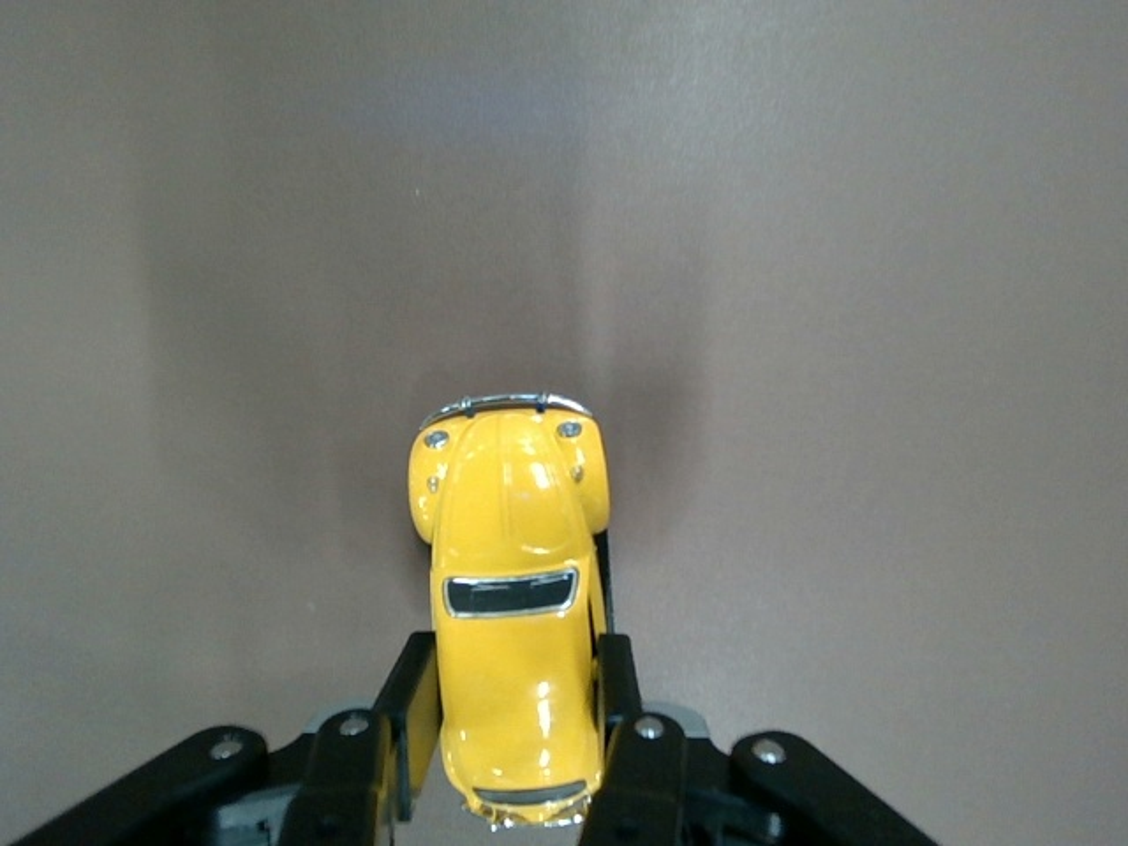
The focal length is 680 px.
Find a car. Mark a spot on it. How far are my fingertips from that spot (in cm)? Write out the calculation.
Where the fingertips would meet: at (523, 674), depth ≈ 16.4 cm
Car: at (506, 471), depth ≈ 14.4 cm
Forward = object depth − fingertip depth = 14.4 − 16.4 = -2.0 cm
Right of the fingertips ≈ -0.2 cm
Down from the fingertips ≈ -5.0 cm
Straight-line distance = √(forward² + right² + down²) = √((-2.0)² + (-0.2)² + (-5.0)²) = 5.4 cm
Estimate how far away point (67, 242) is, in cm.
16.6
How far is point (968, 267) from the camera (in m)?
0.169
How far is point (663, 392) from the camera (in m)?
0.173
